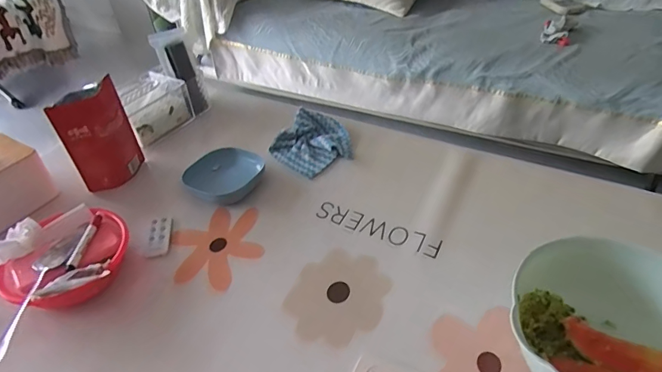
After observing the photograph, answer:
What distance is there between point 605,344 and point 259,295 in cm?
44.3

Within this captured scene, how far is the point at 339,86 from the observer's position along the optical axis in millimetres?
1522

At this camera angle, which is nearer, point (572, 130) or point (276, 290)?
point (276, 290)

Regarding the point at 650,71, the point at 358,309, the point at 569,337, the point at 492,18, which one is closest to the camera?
the point at 569,337

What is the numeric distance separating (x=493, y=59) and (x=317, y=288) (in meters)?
0.94

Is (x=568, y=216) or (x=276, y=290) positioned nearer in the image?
(x=276, y=290)

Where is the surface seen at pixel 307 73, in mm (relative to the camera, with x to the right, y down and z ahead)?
(-84, -404, 1540)

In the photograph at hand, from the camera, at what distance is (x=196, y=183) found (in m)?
0.79

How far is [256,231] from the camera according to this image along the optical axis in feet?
2.36

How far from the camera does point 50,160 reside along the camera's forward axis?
0.92 meters

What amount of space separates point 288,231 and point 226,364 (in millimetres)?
230

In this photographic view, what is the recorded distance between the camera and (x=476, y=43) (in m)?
1.29

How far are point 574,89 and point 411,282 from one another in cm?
87.1

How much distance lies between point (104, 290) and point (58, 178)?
39.1 centimetres

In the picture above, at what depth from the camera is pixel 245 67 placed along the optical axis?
65.05 inches

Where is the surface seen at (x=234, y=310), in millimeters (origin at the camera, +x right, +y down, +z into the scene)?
(-137, 177, 614)

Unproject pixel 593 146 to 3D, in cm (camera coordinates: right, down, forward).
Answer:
(75.4, -11.2, 124.1)

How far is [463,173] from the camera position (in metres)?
0.79

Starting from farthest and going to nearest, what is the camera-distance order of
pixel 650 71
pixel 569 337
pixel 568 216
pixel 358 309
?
pixel 650 71 > pixel 568 216 > pixel 358 309 > pixel 569 337

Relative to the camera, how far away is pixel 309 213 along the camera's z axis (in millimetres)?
739

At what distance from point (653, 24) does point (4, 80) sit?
2.50 meters

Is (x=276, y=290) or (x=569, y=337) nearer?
(x=569, y=337)

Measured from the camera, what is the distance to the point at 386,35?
1330mm
